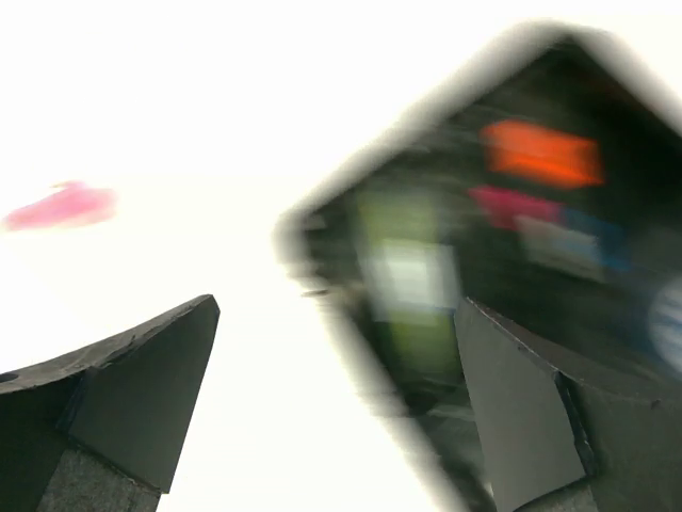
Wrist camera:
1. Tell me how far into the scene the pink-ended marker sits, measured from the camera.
About 37.9 centimetres.
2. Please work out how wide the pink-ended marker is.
About 4.1 centimetres.
